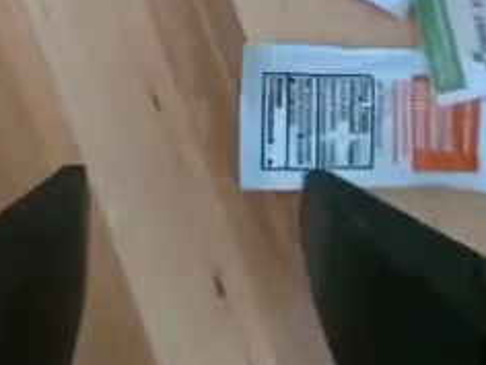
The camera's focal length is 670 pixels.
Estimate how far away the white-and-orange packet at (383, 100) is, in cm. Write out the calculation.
Physical size: about 3.1 cm
Edges: (383, 185), (384, 49)
Size in pixels = sqrt((384 - 383)^2 + (185 - 49)^2) = 136 px
Depth = focal length * physical size / size in pixels = 670 * 3.1 / 136 = 15.3 cm
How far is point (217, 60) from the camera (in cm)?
15.5
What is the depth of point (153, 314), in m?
0.155
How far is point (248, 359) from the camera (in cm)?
15.4
